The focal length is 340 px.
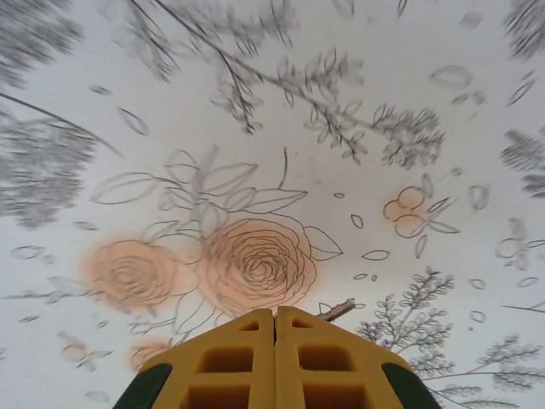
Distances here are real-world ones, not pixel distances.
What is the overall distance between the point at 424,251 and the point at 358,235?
0.024m

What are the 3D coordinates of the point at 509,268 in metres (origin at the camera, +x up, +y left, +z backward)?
(-0.023, -0.083, -0.117)

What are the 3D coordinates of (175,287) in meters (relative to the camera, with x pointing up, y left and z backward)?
(-0.029, 0.033, -0.115)

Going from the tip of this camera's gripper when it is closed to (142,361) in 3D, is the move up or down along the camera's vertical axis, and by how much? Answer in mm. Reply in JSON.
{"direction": "down", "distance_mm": 26}

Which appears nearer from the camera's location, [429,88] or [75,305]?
[429,88]

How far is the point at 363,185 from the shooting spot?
103 millimetres

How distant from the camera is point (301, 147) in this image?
0.097 meters

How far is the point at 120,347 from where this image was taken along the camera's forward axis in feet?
0.407

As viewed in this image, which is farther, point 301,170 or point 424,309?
point 424,309

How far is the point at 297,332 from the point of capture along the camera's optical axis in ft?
0.250

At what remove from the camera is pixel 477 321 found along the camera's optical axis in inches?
4.94

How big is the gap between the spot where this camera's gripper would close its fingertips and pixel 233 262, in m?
0.027

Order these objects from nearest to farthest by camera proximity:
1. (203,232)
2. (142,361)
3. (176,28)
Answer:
1. (176,28)
2. (203,232)
3. (142,361)

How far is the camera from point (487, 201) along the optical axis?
10.6 cm

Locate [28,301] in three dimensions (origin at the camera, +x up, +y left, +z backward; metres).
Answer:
(-0.034, 0.084, -0.115)

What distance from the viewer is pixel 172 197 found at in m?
0.102

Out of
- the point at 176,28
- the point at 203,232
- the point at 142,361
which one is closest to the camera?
the point at 176,28

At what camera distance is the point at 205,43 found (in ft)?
0.282

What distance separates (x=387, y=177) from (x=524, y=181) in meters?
0.044

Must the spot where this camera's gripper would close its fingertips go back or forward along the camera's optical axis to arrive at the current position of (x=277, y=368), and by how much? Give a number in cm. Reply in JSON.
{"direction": "back", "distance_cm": 3.0}

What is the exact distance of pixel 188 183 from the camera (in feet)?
0.329

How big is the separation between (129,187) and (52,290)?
49 millimetres

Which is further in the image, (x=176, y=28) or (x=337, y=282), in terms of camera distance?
(x=337, y=282)

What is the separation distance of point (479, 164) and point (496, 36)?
0.035m

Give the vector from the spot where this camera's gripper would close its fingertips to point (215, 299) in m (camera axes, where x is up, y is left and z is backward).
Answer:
(0.001, 0.021, -0.024)

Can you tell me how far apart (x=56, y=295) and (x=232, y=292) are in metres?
0.060

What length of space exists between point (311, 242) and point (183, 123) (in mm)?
54
